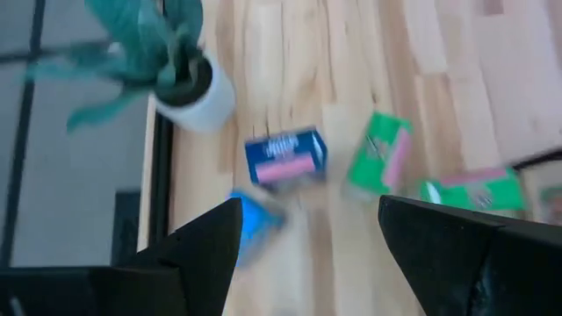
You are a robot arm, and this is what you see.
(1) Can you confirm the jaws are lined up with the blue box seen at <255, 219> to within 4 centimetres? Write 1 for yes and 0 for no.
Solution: 0
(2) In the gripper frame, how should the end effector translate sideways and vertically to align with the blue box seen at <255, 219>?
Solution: 3.6 centimetres left, 8.5 centimetres down
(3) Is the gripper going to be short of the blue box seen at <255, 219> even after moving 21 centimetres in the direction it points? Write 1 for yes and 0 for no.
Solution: 0
